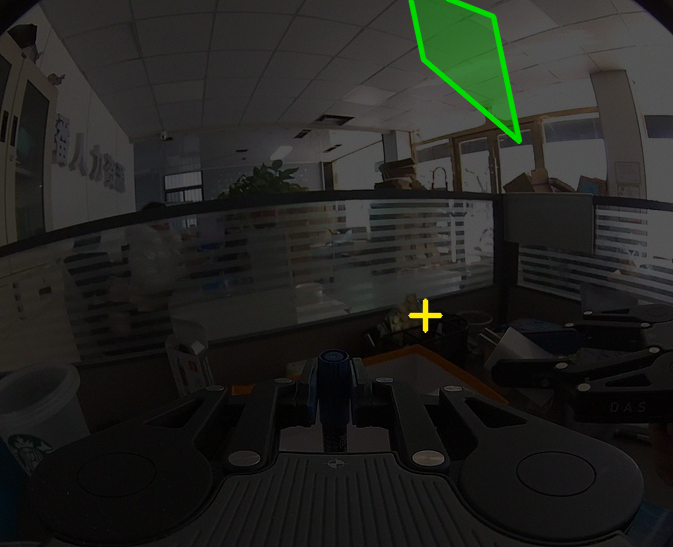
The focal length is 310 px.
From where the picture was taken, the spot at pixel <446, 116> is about 170.6 in away.
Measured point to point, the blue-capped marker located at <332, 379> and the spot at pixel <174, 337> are 15.1 in apart.
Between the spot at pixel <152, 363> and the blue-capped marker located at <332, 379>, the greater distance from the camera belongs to the spot at pixel <152, 363>.
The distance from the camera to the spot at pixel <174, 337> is 16.6 in.
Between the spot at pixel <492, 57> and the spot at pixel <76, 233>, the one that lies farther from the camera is the spot at pixel <492, 57>.
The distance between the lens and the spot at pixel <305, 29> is 74.6 in.
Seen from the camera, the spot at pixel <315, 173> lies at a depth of 210.1 in.
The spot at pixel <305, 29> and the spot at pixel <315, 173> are 135.7 in apart.
